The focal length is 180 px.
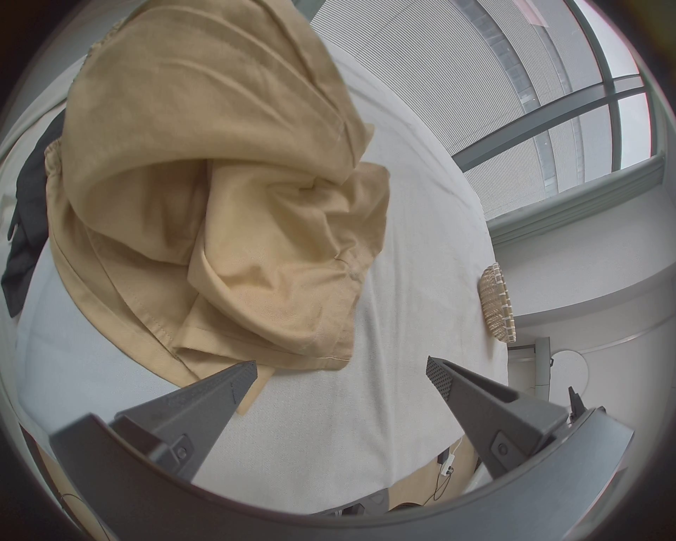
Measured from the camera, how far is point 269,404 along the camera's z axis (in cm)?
12.3

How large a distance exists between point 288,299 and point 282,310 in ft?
0.040

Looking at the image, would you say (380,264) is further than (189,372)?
Yes

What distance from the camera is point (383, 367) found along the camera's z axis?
0.664ft

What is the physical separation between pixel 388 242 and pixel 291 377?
0.220m

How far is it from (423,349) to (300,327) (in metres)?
0.237

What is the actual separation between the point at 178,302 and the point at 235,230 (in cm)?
6.2

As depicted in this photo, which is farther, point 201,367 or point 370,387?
point 370,387

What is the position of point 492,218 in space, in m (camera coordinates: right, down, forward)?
(1.496, -0.507, 1.400)

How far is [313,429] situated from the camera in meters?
0.136

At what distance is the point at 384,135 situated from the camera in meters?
0.378

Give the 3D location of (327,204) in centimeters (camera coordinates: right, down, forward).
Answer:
(-0.9, -5.5, 14.5)

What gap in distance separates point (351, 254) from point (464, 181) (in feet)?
4.084

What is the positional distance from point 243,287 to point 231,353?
1.80 inches

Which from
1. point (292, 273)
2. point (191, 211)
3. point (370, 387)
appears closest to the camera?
point (191, 211)

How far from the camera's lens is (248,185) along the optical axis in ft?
0.278

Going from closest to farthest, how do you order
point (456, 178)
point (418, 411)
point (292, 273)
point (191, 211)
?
1. point (191, 211)
2. point (292, 273)
3. point (418, 411)
4. point (456, 178)

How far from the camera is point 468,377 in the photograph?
62mm

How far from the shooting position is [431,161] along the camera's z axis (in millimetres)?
557

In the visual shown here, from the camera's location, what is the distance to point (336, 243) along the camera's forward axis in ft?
0.578

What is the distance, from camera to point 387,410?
189 mm

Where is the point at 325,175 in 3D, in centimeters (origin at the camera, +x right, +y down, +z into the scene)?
(-0.8, -6.3, 11.3)
